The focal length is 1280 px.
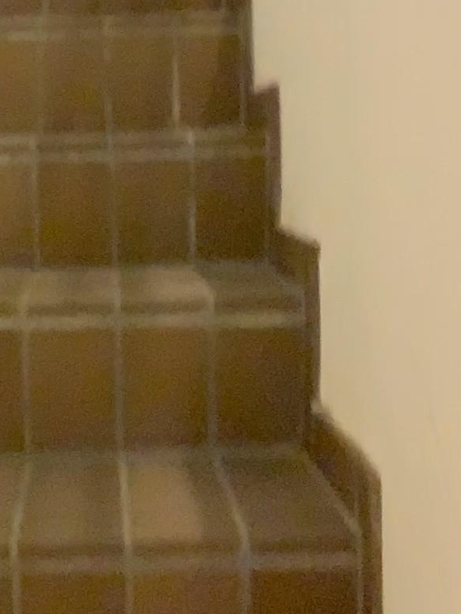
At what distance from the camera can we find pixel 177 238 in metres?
1.71

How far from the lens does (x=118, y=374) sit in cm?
144

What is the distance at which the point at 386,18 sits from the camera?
107 centimetres

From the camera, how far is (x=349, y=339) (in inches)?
49.1

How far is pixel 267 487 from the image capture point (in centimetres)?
141

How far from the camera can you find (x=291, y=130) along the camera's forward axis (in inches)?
61.3

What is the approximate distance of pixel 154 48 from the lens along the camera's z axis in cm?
197

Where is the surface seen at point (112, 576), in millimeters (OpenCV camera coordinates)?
(-109, 245, 1189)

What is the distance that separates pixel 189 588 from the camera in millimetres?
1196

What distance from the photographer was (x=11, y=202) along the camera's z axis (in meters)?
1.77
